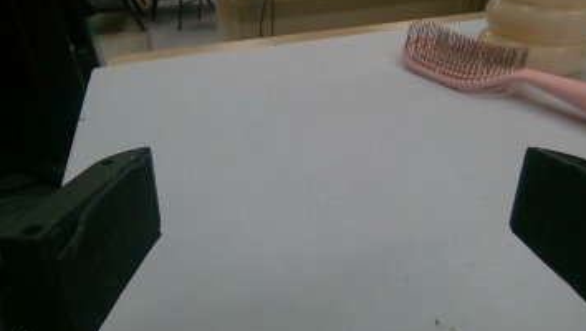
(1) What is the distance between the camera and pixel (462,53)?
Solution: I'd say 35.4 centimeters.
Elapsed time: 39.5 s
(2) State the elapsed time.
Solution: The elapsed time is 39.5 seconds.
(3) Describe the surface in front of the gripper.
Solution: It is a flat, plain, pale grey-white tabletop or board.
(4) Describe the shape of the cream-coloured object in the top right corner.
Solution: Rounded, with stacked bulging tiers
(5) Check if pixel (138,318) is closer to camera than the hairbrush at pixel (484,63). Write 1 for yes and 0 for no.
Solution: 1
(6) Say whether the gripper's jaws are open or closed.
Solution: The gripper's jaws are open, with a wide gap between them.
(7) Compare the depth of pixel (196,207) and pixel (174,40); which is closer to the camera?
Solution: That's pixel (196,207).
